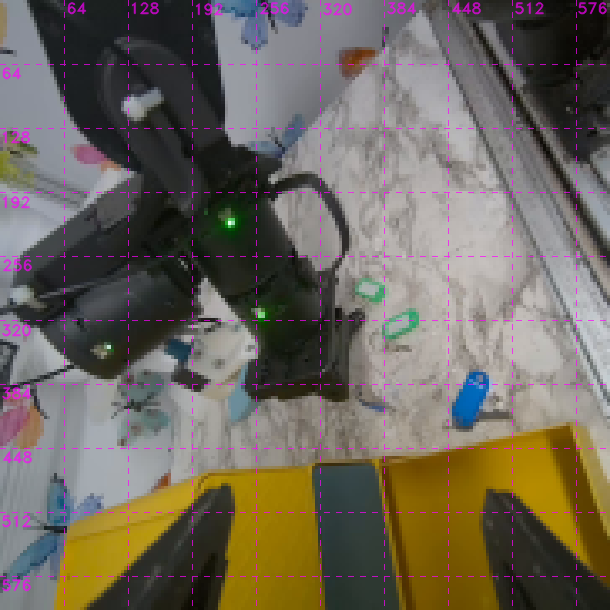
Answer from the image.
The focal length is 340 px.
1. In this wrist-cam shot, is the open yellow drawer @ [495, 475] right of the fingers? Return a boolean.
True
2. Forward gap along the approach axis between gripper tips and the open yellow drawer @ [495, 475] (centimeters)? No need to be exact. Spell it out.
Thirteen centimetres.
